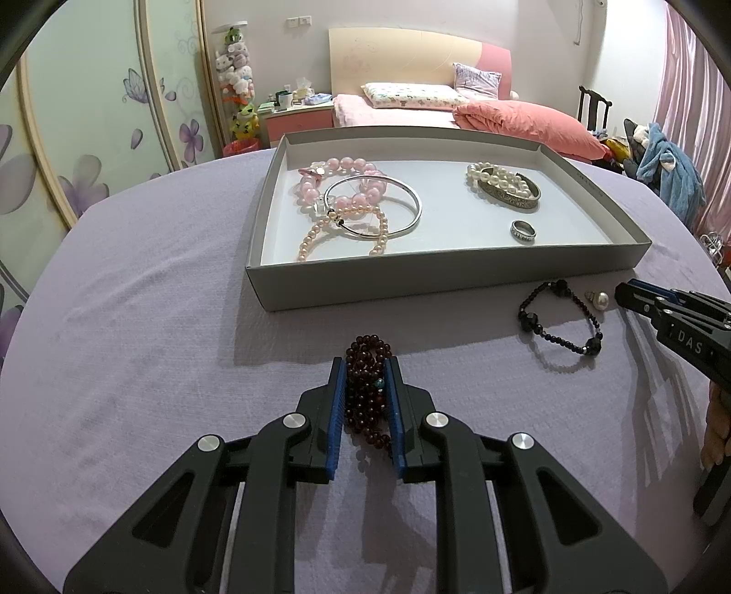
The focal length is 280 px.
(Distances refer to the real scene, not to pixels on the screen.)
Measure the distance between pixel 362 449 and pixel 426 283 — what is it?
89 mm

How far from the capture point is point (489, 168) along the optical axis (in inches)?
9.99

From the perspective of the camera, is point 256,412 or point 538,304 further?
point 538,304

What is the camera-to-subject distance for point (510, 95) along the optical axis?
1694mm

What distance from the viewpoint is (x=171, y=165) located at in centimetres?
108.3

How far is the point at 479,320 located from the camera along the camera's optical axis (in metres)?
0.147

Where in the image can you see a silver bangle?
(373, 206)

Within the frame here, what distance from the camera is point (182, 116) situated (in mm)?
1094

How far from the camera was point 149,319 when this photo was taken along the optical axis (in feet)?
0.479

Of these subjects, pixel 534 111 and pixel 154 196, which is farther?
pixel 534 111

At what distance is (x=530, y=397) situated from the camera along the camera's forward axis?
4.62 inches

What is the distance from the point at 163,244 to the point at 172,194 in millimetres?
104

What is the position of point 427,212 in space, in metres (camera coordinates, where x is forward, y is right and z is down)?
(0.211, 0.049, -0.066)

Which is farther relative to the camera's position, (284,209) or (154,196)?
(154,196)

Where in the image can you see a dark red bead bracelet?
(368,366)

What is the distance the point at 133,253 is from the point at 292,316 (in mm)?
184

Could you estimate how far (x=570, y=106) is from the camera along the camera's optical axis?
1.785m

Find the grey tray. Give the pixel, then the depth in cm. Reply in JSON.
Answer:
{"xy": [411, 281], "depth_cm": 14.5}

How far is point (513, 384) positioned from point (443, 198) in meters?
0.163

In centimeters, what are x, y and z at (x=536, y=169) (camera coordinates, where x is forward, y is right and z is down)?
(28.9, 22.2, -16.4)
